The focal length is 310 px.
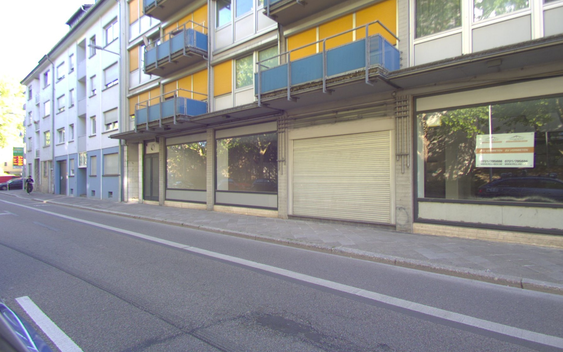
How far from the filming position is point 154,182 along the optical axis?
639 inches

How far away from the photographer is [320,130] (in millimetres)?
9687

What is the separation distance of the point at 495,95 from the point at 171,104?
10719 mm

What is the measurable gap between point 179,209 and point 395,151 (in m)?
9.88

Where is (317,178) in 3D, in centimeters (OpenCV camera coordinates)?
(111, 7, 980)

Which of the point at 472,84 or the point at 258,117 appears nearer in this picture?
the point at 472,84

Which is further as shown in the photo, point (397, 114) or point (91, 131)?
point (91, 131)

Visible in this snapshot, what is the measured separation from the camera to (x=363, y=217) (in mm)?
8854

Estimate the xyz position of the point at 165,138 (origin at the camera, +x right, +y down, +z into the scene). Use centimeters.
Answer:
(-573, -180, 1538)

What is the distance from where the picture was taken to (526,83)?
6.50 meters

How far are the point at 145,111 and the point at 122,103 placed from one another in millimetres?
5932

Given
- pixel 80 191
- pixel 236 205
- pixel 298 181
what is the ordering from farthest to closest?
pixel 80 191, pixel 236 205, pixel 298 181

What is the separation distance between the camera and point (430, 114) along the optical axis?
7970 mm

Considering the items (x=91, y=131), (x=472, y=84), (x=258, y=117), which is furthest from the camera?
(x=91, y=131)

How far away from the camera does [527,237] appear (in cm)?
653

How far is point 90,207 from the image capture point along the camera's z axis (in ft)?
55.3

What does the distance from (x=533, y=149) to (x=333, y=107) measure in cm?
474

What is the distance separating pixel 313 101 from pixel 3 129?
89828 mm

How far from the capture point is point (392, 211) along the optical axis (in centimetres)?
830

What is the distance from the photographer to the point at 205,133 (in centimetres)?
1347

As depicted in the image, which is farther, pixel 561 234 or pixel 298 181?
pixel 298 181

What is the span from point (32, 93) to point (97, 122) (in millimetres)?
20369

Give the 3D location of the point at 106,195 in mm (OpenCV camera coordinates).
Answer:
(-11446, 1230, 20177)
